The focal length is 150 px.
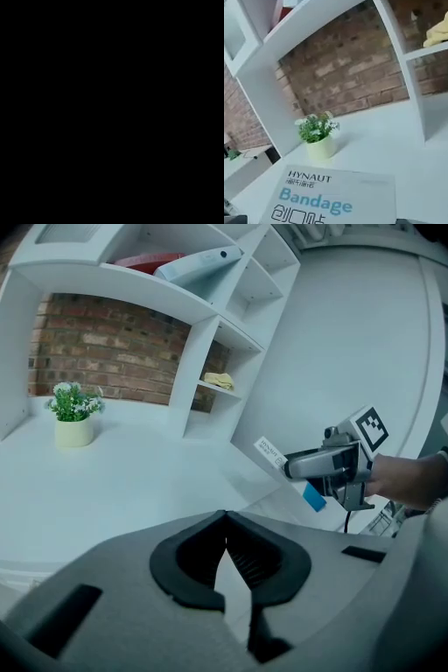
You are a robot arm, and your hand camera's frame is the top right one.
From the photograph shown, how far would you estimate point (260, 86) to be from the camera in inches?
32.08

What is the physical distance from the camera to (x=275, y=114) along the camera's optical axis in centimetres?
85.3

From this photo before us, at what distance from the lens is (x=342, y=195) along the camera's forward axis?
0.276ft

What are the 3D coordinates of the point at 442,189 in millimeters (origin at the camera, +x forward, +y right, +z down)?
(259, 221, 145)

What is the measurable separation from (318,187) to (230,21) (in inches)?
32.98

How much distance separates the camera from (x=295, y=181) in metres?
0.090

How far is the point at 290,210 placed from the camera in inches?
2.97

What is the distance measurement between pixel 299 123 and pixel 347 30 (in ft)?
1.586

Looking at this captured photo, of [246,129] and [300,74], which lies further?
[246,129]

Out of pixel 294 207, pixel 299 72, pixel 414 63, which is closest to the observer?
pixel 294 207

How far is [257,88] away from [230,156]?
4.069 feet

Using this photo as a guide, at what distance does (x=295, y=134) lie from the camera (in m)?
0.926

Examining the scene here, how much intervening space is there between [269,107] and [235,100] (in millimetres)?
884

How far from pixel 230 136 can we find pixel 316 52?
70.91 inches

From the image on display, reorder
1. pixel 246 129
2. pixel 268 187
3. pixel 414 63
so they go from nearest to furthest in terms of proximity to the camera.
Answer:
pixel 268 187
pixel 414 63
pixel 246 129

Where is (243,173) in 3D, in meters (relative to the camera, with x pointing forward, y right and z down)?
(1.073, -0.770, 0.483)

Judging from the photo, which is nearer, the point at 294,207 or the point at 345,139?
the point at 294,207

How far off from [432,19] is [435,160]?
0.536 m

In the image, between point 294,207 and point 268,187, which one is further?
point 268,187

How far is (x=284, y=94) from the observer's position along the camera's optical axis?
93.0 centimetres

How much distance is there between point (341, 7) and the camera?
56.7 centimetres

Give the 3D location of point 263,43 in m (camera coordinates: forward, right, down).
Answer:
(0.559, -0.271, -0.274)

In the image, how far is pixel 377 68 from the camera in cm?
71.6
